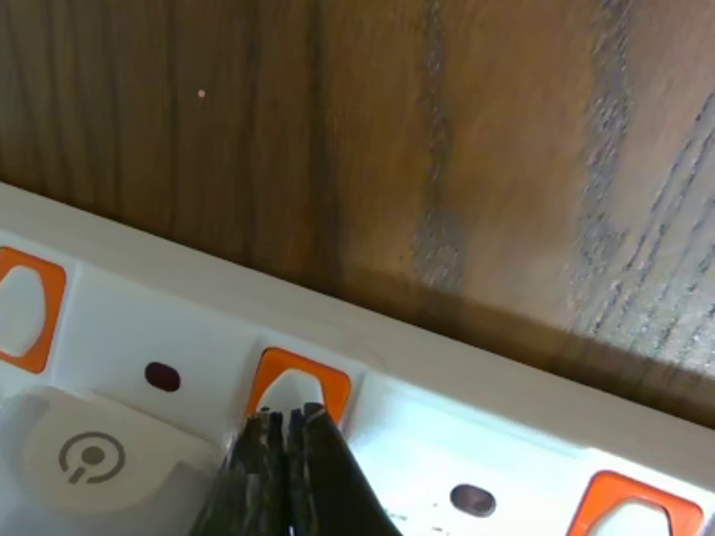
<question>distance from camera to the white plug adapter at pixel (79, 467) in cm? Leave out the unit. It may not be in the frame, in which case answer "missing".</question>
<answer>8.6</answer>
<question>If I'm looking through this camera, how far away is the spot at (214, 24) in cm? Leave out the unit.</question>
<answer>9.7</answer>
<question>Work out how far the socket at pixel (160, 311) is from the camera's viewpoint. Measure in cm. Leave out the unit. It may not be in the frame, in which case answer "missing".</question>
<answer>10.1</answer>
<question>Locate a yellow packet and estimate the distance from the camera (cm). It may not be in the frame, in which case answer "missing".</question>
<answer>missing</answer>
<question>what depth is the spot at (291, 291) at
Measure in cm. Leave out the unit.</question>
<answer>10.9</answer>
